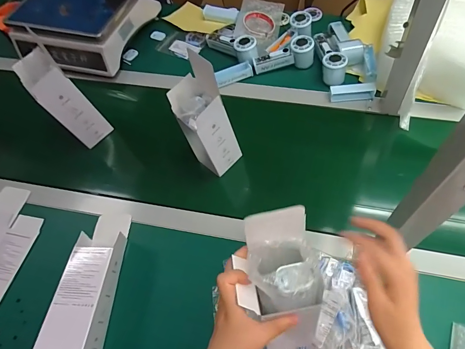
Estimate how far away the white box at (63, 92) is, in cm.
64.4
